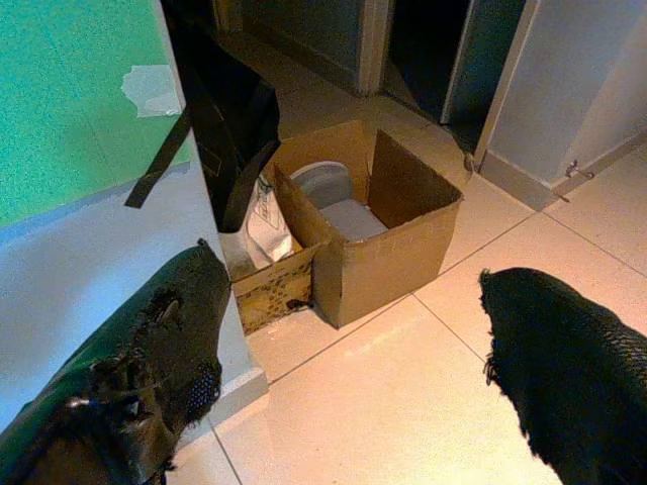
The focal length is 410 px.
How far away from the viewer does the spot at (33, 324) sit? The distance between the lens and the spot at (33, 324) is 42.9 centimetres.
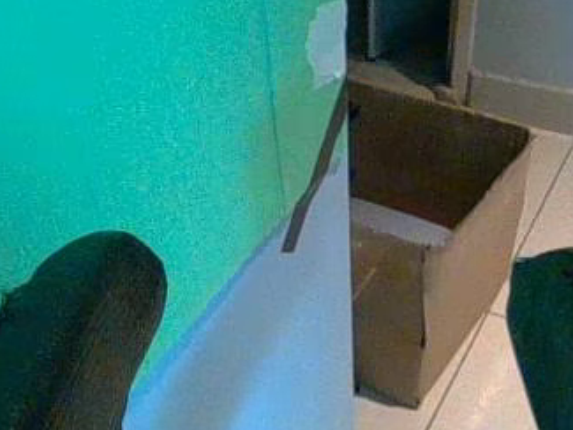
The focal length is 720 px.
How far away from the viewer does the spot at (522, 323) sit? The distance between the lens and the spot at (522, 323) is 9.9 centimetres.
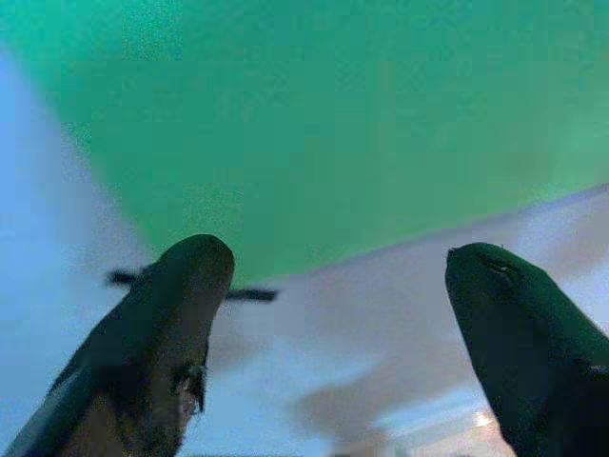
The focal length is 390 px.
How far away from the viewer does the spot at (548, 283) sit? The distance between the lens and the spot at (548, 283) is 7.4 centimetres.
